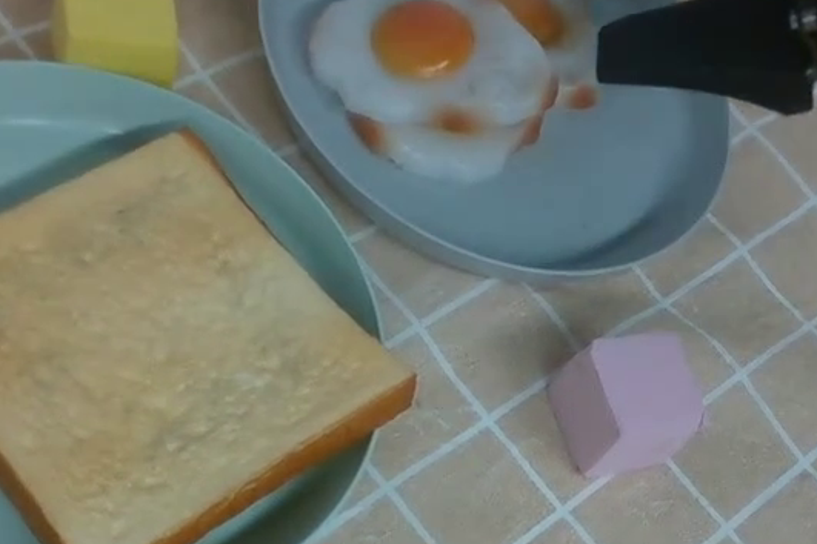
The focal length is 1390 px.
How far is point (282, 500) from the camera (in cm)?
42.0
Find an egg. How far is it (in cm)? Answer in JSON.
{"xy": [426, 59], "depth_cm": 50.6}
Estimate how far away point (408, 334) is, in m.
0.474
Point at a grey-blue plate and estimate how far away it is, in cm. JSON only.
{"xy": [605, 192], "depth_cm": 53.3}
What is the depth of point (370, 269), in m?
0.479
